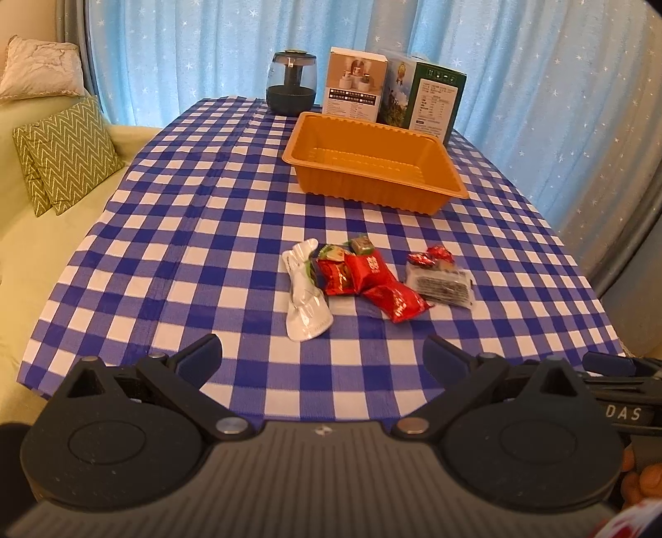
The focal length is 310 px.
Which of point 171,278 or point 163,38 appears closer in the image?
point 171,278

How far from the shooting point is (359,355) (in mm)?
277

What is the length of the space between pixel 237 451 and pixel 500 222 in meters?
0.561

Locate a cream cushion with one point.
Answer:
[39,70]

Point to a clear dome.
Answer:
(292, 88)

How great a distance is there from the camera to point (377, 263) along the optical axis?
1.097 feet

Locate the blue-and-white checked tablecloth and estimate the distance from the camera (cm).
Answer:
[207,232], 36.8 cm

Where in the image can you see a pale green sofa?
[37,257]

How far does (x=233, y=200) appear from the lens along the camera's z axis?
0.422 metres

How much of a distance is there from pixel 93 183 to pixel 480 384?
1.318 meters

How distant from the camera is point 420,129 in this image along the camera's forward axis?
2.048 feet

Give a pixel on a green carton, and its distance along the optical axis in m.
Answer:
(426, 99), 0.572 m

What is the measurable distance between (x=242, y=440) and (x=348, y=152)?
0.571m

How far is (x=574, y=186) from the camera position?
0.895m

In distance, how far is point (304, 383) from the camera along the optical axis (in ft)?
0.821

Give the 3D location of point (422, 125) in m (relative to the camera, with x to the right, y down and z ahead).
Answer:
(0.223, -0.304, 0.616)

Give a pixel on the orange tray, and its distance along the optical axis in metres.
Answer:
(375, 164), 0.551 metres

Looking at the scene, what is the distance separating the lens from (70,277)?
0.917ft

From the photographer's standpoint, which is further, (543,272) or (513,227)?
(513,227)

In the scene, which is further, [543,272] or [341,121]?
[341,121]

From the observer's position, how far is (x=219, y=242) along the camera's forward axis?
0.359 meters

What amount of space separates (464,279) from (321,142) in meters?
0.372

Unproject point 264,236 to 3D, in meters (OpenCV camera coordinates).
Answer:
(-0.072, -0.031, 0.378)
